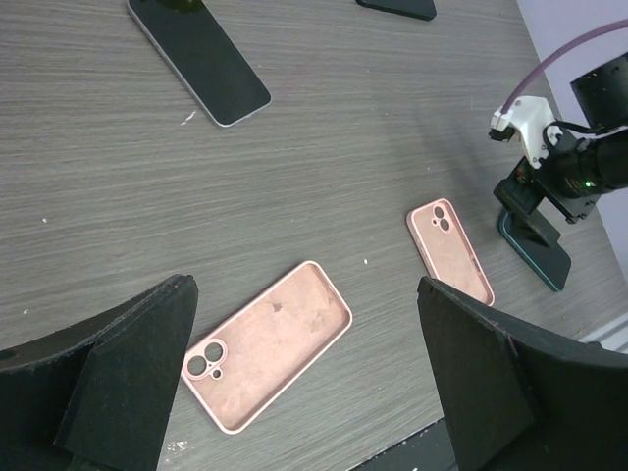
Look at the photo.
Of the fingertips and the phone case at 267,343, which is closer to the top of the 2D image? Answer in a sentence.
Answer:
The fingertips are nearer the top of the 2D image than the phone case at 267,343.
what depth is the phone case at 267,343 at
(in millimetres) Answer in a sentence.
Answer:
The distance between the camera and the phone case at 267,343 comes out to 360 mm.
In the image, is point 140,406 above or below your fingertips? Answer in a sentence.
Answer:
Point 140,406 appears below the fingertips in the image.
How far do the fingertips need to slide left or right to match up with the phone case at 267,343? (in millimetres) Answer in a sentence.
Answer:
The left/right displacement of the phone case at 267,343 relative to the tool tip is 41 mm to the left.
